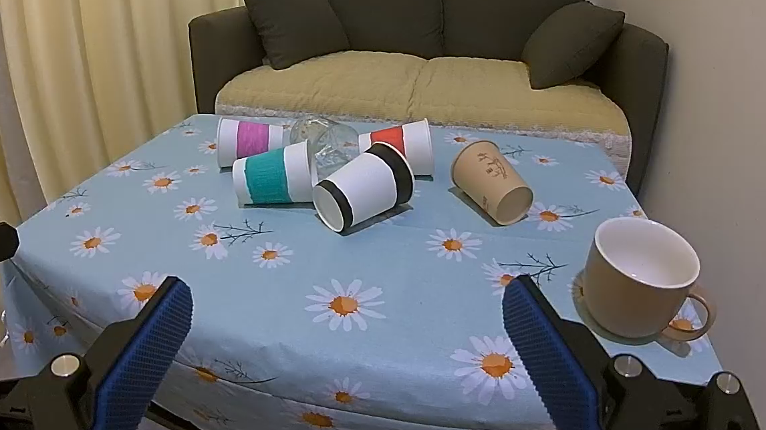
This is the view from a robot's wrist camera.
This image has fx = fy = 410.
Query: Suppose the plain brown paper cup near (480, 169) is dragged straight away from the beige ceramic mug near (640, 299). Which way does it move in the camera's view, right or left?
Result: Left
Query: Which piece, right or left, would the beige ceramic mug land in if the picture were sliced top to bottom at a point between the plain brown paper cup near (480, 169) and the beige ceramic mug?
Result: Right
Query: Sweeping a ruler's edge bottom-to-top across the picture, which object does it meet first, the plain brown paper cup near (480, 169) or the beige ceramic mug?
Result: The beige ceramic mug
